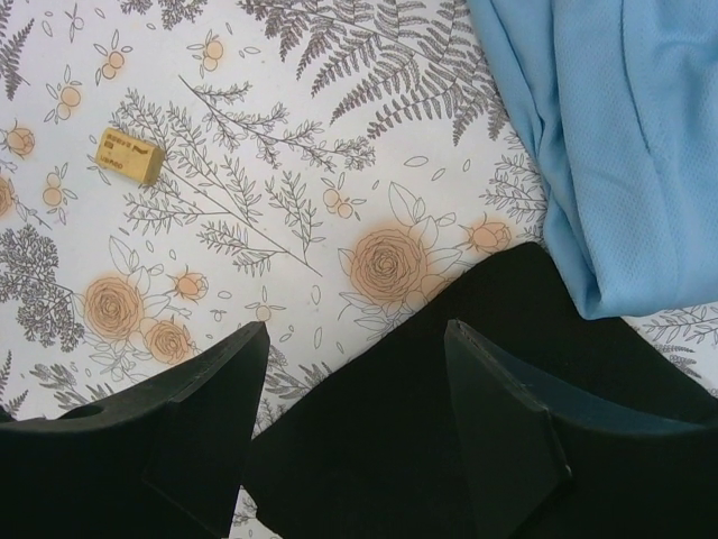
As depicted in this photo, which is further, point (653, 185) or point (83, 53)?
point (83, 53)

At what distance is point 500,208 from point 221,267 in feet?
0.521

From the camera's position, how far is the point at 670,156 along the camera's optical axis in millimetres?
180

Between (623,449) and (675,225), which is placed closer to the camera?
(623,449)

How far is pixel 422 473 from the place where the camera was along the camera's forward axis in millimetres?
233

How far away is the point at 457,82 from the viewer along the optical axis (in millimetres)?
225

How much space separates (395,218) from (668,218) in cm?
12.2

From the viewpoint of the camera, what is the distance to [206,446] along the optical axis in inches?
3.62

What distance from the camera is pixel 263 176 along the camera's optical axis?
0.808ft

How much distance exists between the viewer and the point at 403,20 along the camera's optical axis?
0.741 feet

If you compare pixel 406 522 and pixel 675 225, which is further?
pixel 406 522

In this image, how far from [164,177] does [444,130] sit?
0.529 ft

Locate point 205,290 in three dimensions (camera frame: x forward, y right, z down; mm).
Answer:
(259, -90, 9)

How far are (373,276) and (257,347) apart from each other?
4.57 inches

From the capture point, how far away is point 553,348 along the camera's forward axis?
216 mm

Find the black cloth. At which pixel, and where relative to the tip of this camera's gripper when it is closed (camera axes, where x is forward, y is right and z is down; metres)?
(449, 449), offset (0.080, 0.048, 0.072)

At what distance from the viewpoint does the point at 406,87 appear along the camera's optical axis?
0.752 ft

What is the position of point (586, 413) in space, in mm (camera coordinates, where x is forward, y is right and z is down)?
(72, 37, 23)
